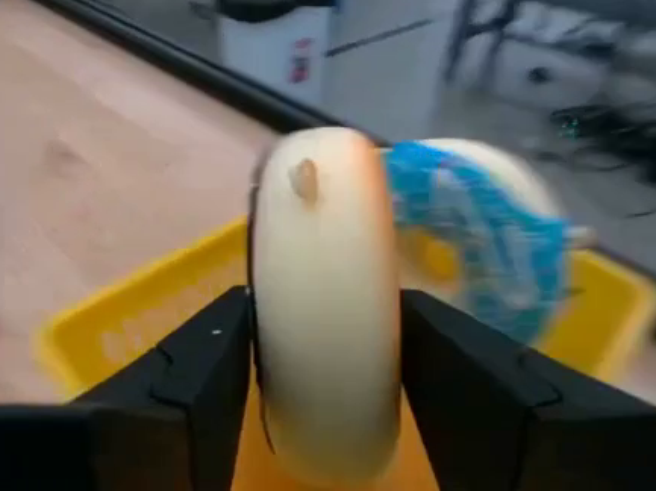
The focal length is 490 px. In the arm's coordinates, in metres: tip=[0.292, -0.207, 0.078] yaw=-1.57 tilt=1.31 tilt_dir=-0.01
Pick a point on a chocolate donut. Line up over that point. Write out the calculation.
Chocolate donut: pixel (324, 294)
Where the gripper would land: (321, 304)
Error right in the picture ≈ -0.002 m
Error up in the picture ≈ -0.015 m, after correcting for the viewing angle (in raw pixels, the point is above the landing spot)
Picture right, in the arm's axes = (cos(yaw), sin(yaw)) = (cos(-1.57), sin(-1.57)) = (0.001, -1.000)
Picture up, in the arm's axes = (-sin(yaw), cos(yaw)) = (1.000, 0.001)
Move = error right · picture right + error up · picture up = -0.002 · (0.001, -1.000) + (-0.015) · (1.000, 0.001) = (-0.015, 0.002) m
New position = tip + move = (0.292, -0.207) + (-0.015, 0.002) = (0.277, -0.205) m
Length of the move = √((-0.015)² + 0.002²) = 0.015 m
Lined up before the move (within 0.02 m)? 0.015 < 0.02, so yes
